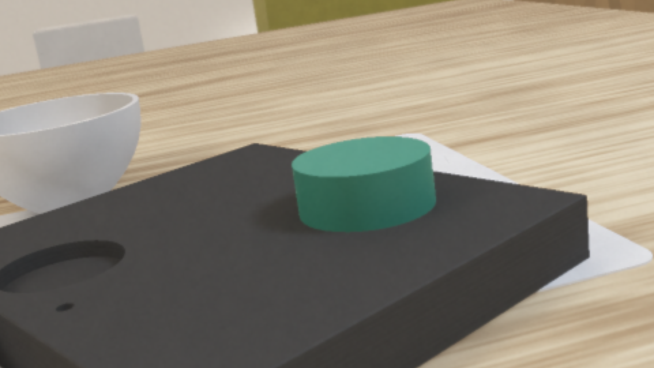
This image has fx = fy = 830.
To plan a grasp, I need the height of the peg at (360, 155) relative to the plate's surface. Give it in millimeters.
18

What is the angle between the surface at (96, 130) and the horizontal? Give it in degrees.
86

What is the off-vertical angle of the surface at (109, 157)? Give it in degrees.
25

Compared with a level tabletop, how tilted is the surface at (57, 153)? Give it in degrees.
78

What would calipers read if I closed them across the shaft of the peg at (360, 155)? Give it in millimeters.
46

